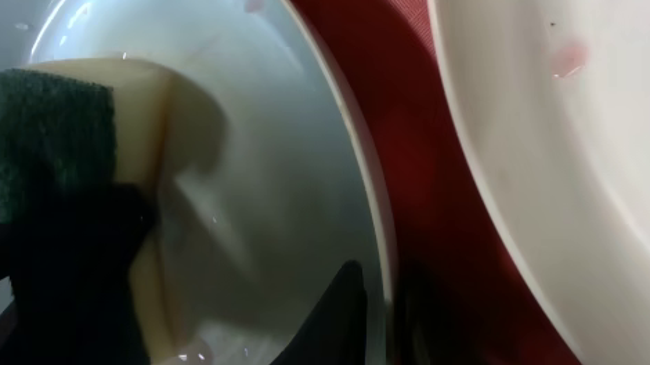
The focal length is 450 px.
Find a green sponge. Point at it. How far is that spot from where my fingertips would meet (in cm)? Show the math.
Where the fingertips would meet: at (380, 282), depth ≈ 9.5 cm
Green sponge: at (49, 125), depth ≈ 10.4 cm
Ahead = object depth − fingertip depth = 10.4 − 9.5 = 0.9 cm
Right of the fingertips ≈ -7.8 cm
Down from the fingertips ≈ -3.3 cm
Straight-line distance = √(ahead² + right² + down²) = √(0.9² + (-7.8)² + (-3.3)²) = 8.5 cm
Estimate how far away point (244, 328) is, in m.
0.116
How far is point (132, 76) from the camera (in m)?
0.112
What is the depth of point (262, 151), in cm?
10.6
